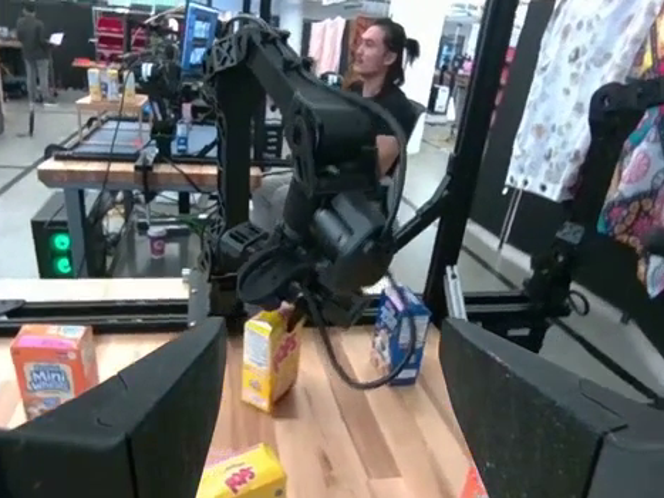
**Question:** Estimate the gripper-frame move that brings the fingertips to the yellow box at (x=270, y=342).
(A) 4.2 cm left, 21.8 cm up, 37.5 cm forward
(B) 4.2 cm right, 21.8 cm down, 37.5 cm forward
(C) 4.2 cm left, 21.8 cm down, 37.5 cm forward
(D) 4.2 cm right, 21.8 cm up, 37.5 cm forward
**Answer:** C

